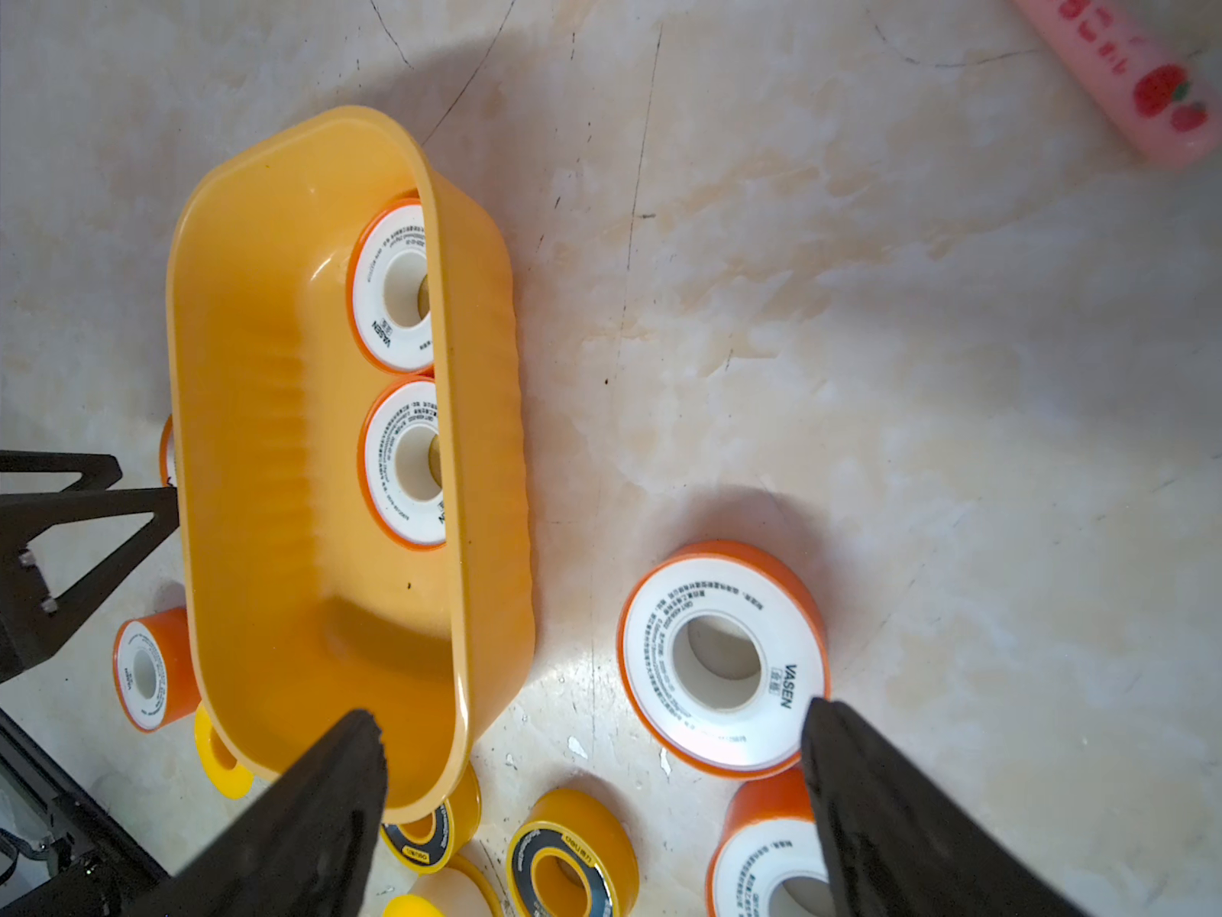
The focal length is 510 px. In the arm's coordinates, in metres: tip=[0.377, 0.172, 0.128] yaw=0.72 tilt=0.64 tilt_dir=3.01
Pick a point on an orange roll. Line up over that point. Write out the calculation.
Orange roll: pixel (725, 658)
Spot straight below the gripper: (713, 602)
Offset right in the image ~ -0.001 m
Offset up in the image ~ -0.026 m
Image right, in the arm's axes = (cos(yaw), sin(yaw)) = (cos(0.72), sin(0.72)) = (0.752, 0.659)
Image up, in the arm's axes = (-sin(yaw), cos(yaw)) = (-0.659, 0.752)
Move = offset right * image right + offset up * image up = -0.001 * (0.752, 0.659) + (-0.026) * (-0.659, 0.752) = (0.016, -0.020) m
Target = tip + move = (0.377, 0.172) + (0.016, -0.020) = (0.393, 0.152) m
Length of the move = sqrt(0.016**2 + (-0.020)**2) = 0.026 m
Lined up before moving (within 0.02 m)? 0.026 >= 0.02, so no
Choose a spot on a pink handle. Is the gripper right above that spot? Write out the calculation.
Pink handle: pixel (1125, 87)
Spot straight below the gripper: (713, 602)
Offset right in the image ~ 0.107 m
Offset up in the image ~ 0.139 m
Image right, in the arm's axes = (cos(yaw), sin(yaw)) = (cos(0.72), sin(0.72)) = (0.752, 0.659)
Image up, in the arm's axes = (-sin(yaw), cos(yaw)) = (-0.659, 0.752)
Move = offset right * image right + offset up * image up = 0.107 * (0.752, 0.659) + 0.139 * (-0.659, 0.752) = (-0.011, 0.175) m
Target = tip + move = (0.377, 0.172) + (-0.011, 0.175) = (0.366, 0.347) m
Length of the move = sqrt((-0.011)**2 + 0.175**2) = 0.175 m
Lined up (within 0.02 m)? 0.175 >= 0.02, so no
